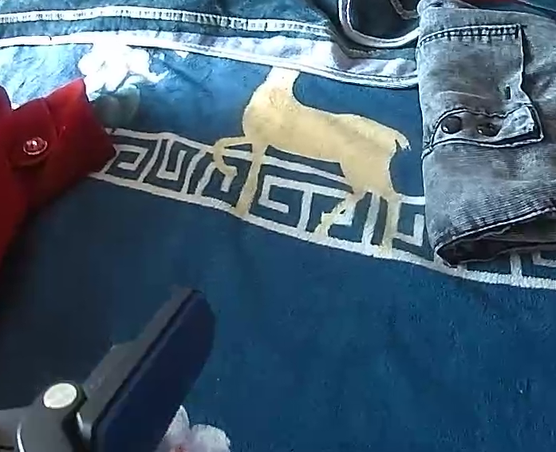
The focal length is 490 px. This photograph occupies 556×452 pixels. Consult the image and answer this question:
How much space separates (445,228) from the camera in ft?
0.85

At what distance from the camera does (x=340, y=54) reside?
1.358 ft

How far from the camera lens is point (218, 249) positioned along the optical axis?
0.33 m

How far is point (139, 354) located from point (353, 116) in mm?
331

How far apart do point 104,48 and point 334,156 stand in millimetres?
345

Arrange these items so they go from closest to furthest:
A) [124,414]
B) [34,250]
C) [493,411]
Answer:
1. [124,414]
2. [493,411]
3. [34,250]

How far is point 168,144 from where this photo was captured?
1.332 feet

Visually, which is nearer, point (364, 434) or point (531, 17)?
point (364, 434)

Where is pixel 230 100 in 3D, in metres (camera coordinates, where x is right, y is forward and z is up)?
(-0.046, 0.436, 0.111)

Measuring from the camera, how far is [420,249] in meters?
0.30

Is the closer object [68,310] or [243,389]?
[243,389]

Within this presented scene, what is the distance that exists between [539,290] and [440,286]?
0.06 meters

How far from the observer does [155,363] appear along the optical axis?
94 mm

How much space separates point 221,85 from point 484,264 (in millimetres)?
295

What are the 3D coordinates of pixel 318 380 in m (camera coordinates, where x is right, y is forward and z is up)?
(0.019, 0.264, -0.086)

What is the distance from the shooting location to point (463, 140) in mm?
278

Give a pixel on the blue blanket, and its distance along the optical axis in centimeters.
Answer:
(422,382), 25.0 centimeters

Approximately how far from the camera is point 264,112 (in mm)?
412
